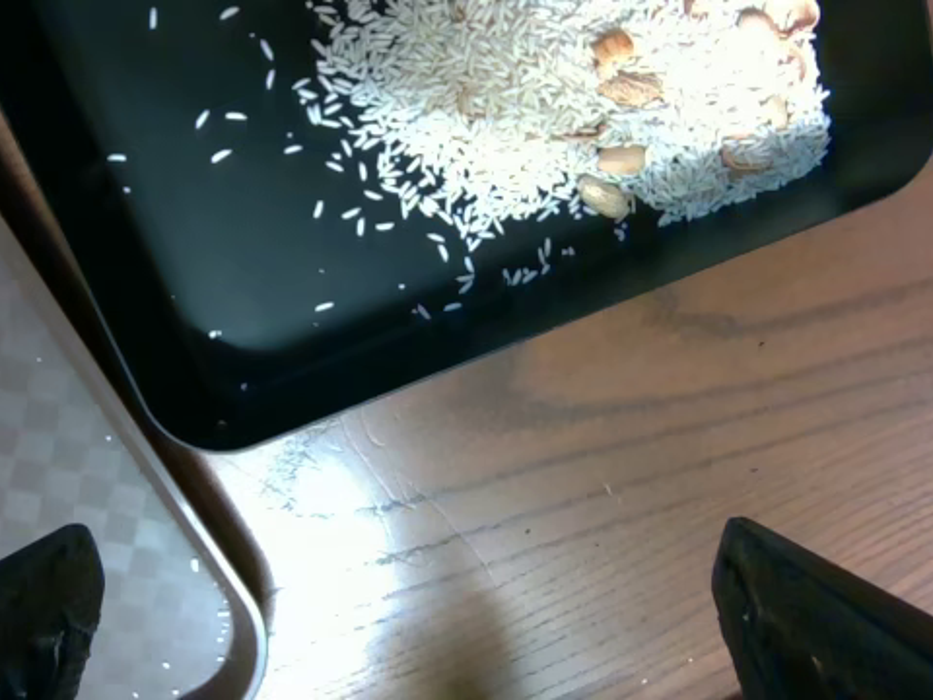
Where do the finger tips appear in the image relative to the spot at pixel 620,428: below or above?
The finger tips appear below the spot at pixel 620,428 in the image.
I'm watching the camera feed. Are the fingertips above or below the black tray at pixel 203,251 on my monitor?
In the shot, the fingertips are below the black tray at pixel 203,251.
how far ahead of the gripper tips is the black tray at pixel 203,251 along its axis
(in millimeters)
148 millimeters more.
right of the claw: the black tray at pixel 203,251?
Nope.
